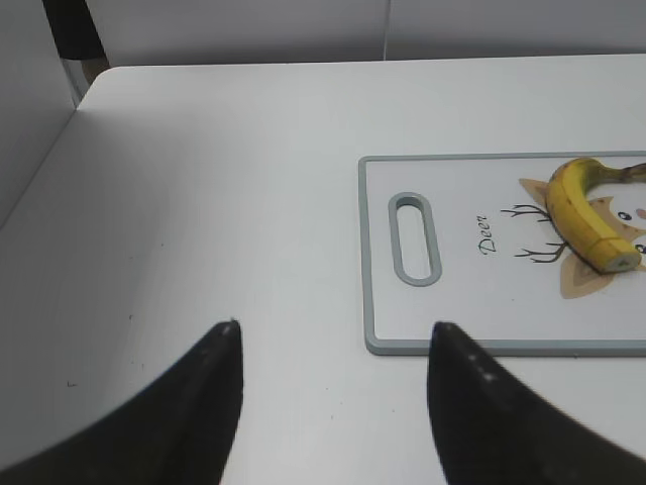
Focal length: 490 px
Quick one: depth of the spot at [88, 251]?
Maybe 18.5 in.
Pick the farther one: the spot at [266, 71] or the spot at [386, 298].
The spot at [266, 71], by depth.
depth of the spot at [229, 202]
Roughly 19.8 in from the viewpoint.
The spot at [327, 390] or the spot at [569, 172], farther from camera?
My answer is the spot at [569, 172].
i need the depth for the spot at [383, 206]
Estimated at 19.0 in.
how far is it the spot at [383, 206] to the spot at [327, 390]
Just about 7.5 in.
